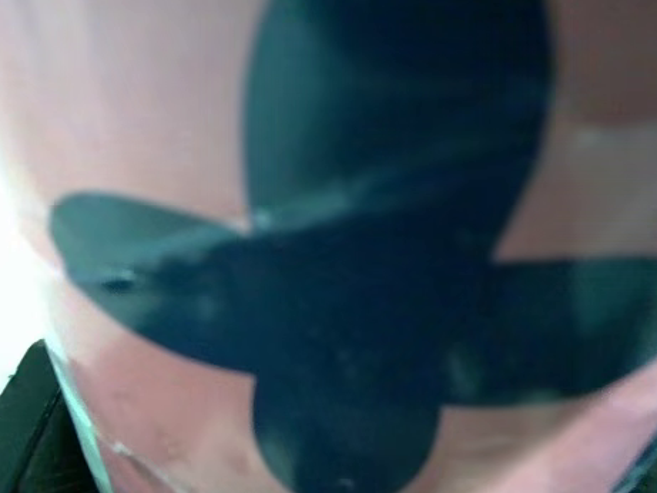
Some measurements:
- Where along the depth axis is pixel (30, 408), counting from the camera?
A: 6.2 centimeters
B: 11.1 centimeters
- A
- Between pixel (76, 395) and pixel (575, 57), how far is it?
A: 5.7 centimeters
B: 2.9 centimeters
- A
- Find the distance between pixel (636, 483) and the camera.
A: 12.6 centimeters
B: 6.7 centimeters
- B
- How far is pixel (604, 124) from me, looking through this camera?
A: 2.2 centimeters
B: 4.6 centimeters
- B
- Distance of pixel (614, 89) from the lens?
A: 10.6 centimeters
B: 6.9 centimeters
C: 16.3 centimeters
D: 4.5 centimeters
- D
